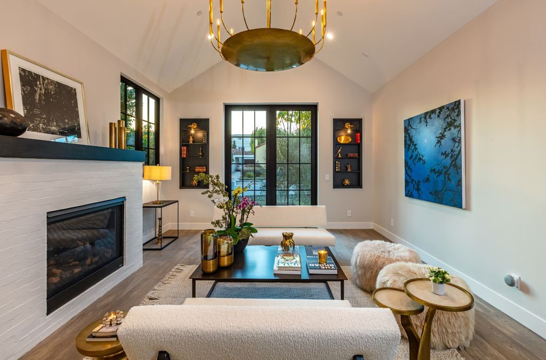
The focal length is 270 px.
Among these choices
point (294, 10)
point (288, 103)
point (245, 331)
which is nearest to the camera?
point (245, 331)

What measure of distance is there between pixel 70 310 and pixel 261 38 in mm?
2599

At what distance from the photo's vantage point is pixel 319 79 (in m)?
5.34

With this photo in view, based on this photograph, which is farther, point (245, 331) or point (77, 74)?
point (77, 74)

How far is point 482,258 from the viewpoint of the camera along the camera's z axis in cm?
258

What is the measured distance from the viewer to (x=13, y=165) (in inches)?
70.3

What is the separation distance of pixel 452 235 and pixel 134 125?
4.58 m

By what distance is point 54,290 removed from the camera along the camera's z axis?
83.4 inches

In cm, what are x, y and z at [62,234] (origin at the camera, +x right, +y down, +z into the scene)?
(-175, 45, 225)

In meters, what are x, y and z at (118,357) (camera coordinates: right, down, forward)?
(-0.64, 0.74, 1.12)

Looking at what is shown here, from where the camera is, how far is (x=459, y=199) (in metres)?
2.85

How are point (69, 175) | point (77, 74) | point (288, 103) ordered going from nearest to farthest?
point (69, 175), point (77, 74), point (288, 103)

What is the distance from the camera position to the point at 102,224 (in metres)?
2.74

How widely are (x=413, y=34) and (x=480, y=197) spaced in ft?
6.90

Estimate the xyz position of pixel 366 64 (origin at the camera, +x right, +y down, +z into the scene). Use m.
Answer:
(1.58, -1.94, 4.55)

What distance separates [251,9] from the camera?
420 cm

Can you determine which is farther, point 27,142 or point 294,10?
point 294,10

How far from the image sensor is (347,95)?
17.6 ft

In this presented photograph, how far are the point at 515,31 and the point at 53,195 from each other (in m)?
3.95

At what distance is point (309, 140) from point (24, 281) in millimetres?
4692

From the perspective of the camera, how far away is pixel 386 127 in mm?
4719

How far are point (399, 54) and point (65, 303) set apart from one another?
473 centimetres
